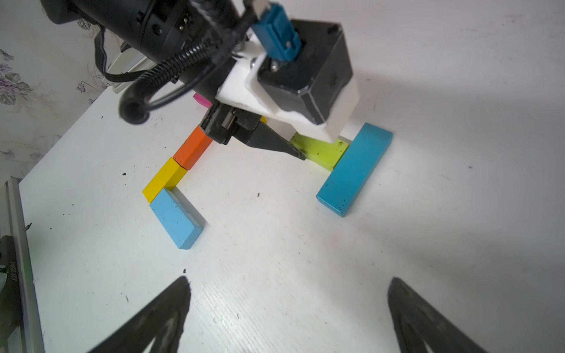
I need to line up with the lime-green block located at (324, 153). How far sideways?
[a] right 41 mm
[b] left 41 mm
a
I need to line up with the light blue block located at (338, 193). How far sideways?
[a] right 50 mm
[b] left 50 mm
a
I need to line up with the pale yellow block located at (171, 173). How far sideways?
[a] left 157 mm
[b] right 157 mm
a
Please estimate how far the pale yellow block located at (171, 173) lies ahead of the gripper tips along its pointing axis.
[a] 182 mm
[b] 316 mm
a
Would the gripper still be short of the lime-green block located at (324, 153) after advancing 290 mm in the direction it points?
[a] No
[b] Yes
a
